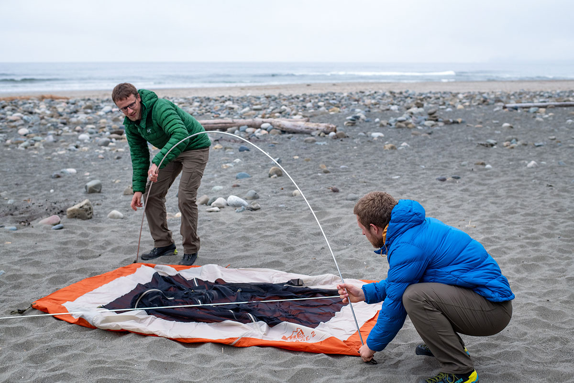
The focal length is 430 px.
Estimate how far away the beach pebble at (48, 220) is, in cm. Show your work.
Endpoints: (38, 224), (59, 217)
Real size ≈ 28.4 cm
Size in the image = √((59 - 38)² + (224 - 217)²) = 22 px
Depth = focal length × real size / size in the image = 430 × 28.4 / 22 = 555.1 cm
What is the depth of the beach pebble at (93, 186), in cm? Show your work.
Endpoints: (84, 186), (101, 186)
Real size ≈ 27.2 cm
Size in the image = 101 - 84 = 17 px
Depth = focal length × real size / size in the image = 430 × 27.2 / 17 = 688.0 cm
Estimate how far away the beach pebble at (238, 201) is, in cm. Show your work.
Endpoints: (226, 200), (248, 204)
Real size ≈ 32.3 cm
Size in the image = √((248 - 226)² + (204 - 200)²) = 22 px
Depth = focal length × real size / size in the image = 430 × 32.3 / 22 = 631.3 cm
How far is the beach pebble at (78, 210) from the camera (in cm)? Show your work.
Endpoints: (66, 211), (93, 211)
Real size ≈ 35.9 cm
Size in the image = 93 - 66 = 27 px
Depth = focal length × real size / size in the image = 430 × 35.9 / 27 = 571.7 cm
